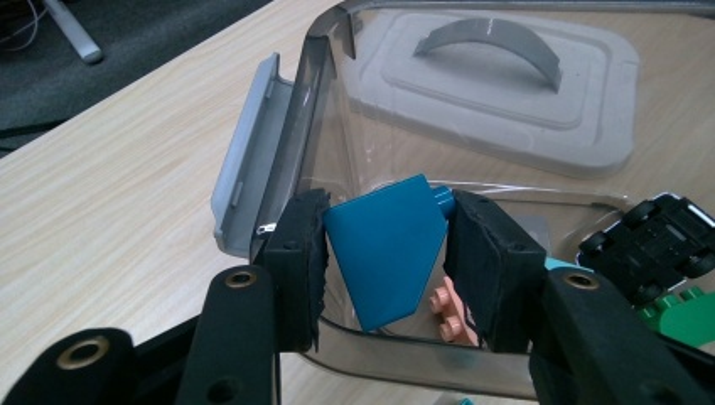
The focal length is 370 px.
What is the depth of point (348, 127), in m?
0.21
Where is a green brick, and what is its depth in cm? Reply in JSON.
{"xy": [683, 307], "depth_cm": 18.4}
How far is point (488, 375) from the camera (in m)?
0.08
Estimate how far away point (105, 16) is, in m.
1.50
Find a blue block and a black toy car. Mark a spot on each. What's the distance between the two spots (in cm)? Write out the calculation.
Blue block: pixel (383, 248), depth: about 9.6 cm
Black toy car: pixel (651, 245), depth: about 19.7 cm
Gap across the image: about 15.3 cm
Depth gap = 19.7 - 9.6 = 10.1 cm
Distance = sqrt(gap across the image^2 + depth gap^2) = sqrt(15.3^2 + 10.1^2) = 18.3 cm
